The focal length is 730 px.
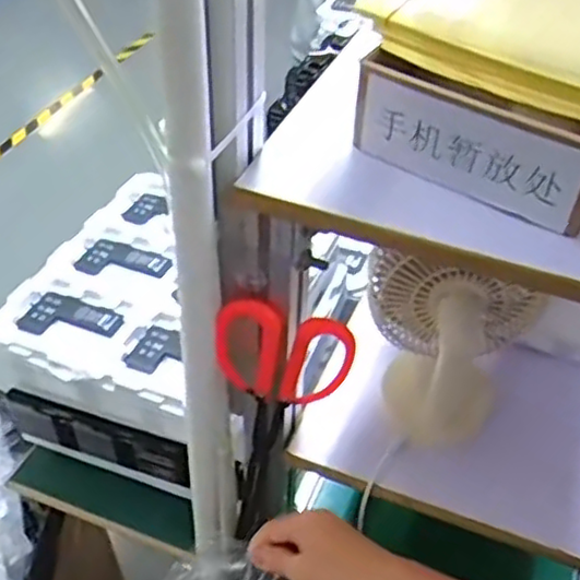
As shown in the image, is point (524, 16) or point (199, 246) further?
point (524, 16)

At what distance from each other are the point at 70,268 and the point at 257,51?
1.510 feet

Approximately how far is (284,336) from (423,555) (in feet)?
1.423

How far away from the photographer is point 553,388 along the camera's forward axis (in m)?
0.722

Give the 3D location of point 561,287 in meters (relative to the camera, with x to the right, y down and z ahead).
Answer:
(0.154, -0.001, 0.411)

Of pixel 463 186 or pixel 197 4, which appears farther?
pixel 463 186

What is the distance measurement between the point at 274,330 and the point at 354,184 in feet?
0.392

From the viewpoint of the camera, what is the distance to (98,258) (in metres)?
0.832

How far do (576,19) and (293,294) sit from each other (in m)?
0.271

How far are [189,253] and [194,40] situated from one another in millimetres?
133

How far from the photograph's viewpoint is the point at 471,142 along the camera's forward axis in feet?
1.417

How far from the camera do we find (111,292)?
79.3 centimetres

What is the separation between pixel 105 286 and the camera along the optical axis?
799 mm

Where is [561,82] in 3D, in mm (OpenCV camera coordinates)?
(158, -121, 426)

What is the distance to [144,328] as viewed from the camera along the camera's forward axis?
75.4 centimetres

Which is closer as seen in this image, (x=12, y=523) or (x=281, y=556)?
(x=281, y=556)

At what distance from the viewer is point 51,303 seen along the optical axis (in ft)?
2.562

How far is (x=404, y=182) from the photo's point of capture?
48.2cm

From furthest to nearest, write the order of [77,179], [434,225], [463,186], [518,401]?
[77,179], [518,401], [434,225], [463,186]

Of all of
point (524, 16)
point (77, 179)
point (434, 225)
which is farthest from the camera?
point (77, 179)

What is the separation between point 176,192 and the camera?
0.427 metres

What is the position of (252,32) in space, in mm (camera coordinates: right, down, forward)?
(-21, -143, 414)

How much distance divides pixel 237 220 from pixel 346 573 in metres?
0.285
